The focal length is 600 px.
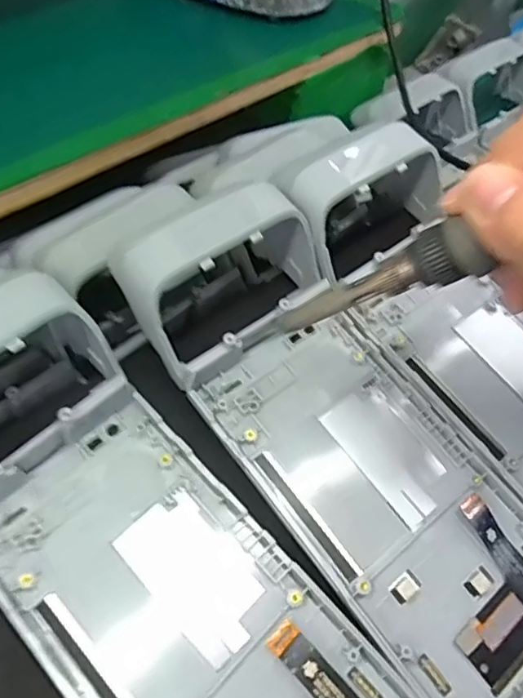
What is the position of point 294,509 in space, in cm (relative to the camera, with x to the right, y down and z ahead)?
(1.3, 6.1, 23.8)

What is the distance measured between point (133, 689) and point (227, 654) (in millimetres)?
32

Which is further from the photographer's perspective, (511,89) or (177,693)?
(511,89)

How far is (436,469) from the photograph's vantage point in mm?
251

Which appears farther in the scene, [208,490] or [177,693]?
[208,490]

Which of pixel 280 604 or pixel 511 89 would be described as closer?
pixel 280 604

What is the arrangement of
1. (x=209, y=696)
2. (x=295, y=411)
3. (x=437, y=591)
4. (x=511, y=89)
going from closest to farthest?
(x=209, y=696)
(x=437, y=591)
(x=295, y=411)
(x=511, y=89)

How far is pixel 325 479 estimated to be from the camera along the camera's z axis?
0.246 metres

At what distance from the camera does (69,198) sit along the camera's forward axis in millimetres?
389

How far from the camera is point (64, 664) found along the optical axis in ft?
0.675

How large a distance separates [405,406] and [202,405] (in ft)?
0.286

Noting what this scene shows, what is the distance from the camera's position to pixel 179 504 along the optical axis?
23.4 cm

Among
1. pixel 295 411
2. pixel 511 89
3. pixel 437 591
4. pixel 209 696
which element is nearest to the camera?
pixel 209 696

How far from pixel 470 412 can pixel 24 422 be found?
0.637ft

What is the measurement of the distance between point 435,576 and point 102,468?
132 millimetres

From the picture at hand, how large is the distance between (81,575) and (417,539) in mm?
124

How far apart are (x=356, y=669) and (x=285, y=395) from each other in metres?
0.102

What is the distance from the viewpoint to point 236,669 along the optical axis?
0.694ft

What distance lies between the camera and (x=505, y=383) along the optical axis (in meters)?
0.275

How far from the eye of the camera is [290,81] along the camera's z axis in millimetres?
363

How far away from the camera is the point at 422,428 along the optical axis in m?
0.257

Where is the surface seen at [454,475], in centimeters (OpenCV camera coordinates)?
(7.9, 5.1, 25.0)

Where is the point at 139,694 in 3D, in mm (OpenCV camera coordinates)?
(-39, 112, 207)
